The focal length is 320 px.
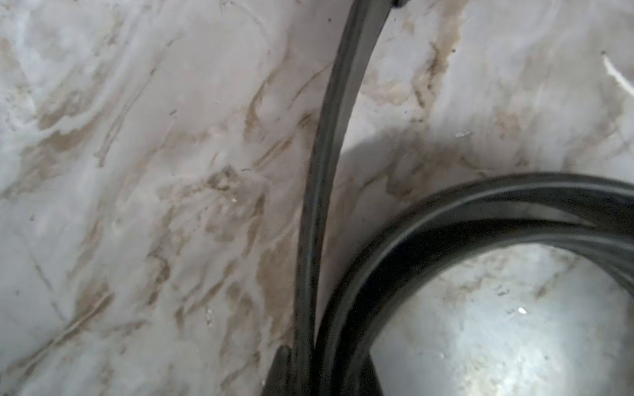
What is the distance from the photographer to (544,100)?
3.65 inches

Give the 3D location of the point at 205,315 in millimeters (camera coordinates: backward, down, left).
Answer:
(-107, 37, 38)

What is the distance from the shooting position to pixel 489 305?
0.309ft

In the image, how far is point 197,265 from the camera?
10.7cm

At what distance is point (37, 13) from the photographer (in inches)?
4.63

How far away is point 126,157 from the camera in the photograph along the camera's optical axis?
112mm

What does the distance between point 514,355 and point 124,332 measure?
0.409ft

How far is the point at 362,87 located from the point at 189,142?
0.202 ft

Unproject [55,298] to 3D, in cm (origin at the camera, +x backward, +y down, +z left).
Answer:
(-11.5, 3.4, 9.7)

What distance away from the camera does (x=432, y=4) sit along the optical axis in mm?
97

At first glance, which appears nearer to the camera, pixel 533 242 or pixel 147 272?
pixel 533 242

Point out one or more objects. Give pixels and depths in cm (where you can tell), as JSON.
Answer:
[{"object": "counter", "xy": [56, 133], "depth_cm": 11.6}, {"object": "coiled belt", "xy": [544, 207]}]

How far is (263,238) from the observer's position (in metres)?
0.104

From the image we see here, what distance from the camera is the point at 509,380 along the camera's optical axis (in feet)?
0.307

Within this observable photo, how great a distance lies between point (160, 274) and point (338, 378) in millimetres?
69
